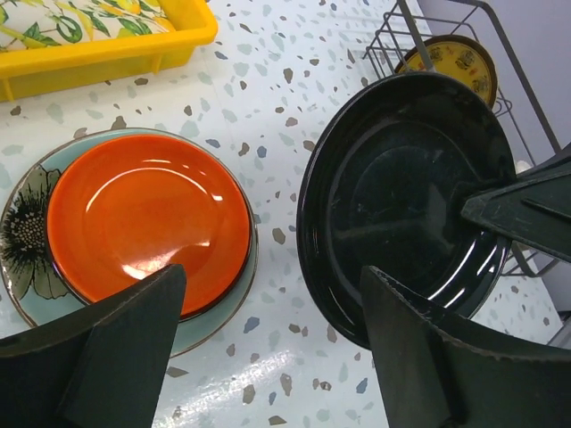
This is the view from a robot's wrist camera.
[request] Is pixel (325,397) further back in the scene than pixel (400,264)? Answer yes or no.
[reply] yes
[request] Is pixel (467,366) further back in the scene than pixel (483,114)? Answer yes or no.
[reply] no
[request] Is pixel (236,410) further back in the scene than pixel (476,71)? Answer yes or no.
[reply] no
[request] Roughly how far is pixel (149,108) from pixel (483,114) in the actual scene?
[reply] About 296 mm, straight-line.
